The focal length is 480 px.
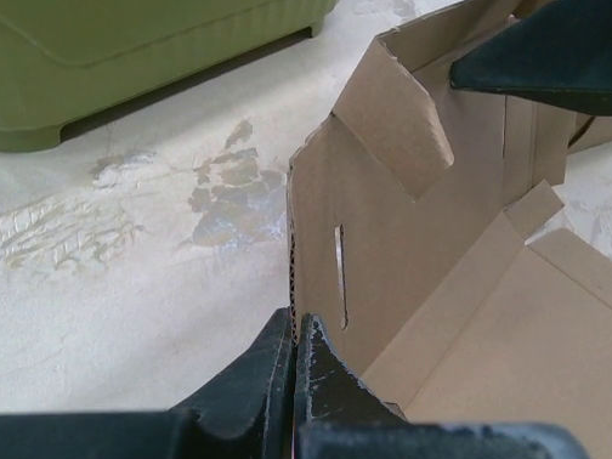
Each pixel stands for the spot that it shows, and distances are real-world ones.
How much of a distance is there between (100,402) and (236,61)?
0.28 meters

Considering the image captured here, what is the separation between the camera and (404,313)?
0.875 feet

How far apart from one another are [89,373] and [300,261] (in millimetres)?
156

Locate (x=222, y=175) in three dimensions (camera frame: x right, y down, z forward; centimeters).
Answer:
(-5.7, -3.7, 32.7)

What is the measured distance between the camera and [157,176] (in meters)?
0.32

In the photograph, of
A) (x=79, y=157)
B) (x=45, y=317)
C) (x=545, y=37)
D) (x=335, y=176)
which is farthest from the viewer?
(x=79, y=157)

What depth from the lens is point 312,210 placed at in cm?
15.0

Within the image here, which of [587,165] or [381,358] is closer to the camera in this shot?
[381,358]

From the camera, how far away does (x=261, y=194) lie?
0.32 meters

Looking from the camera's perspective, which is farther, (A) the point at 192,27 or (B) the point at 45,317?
(A) the point at 192,27

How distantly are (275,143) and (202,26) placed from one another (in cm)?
9.2

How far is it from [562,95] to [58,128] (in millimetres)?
289

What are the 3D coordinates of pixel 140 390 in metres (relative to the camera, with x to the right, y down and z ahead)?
(-0.084, 0.081, 0.239)

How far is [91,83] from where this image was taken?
11.55 inches

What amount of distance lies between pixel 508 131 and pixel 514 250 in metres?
0.09

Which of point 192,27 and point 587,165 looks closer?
point 192,27

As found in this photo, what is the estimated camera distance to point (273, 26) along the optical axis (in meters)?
0.38

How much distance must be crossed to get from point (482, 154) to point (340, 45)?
8.58 inches

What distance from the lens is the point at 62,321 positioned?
0.25m

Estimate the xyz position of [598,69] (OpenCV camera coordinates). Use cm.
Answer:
(12.7, -6.9, 20.1)

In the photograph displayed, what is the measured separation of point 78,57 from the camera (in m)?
0.27

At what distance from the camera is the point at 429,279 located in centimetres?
27.8

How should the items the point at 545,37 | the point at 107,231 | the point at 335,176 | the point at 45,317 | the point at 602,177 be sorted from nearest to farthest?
1. the point at 335,176
2. the point at 545,37
3. the point at 45,317
4. the point at 107,231
5. the point at 602,177
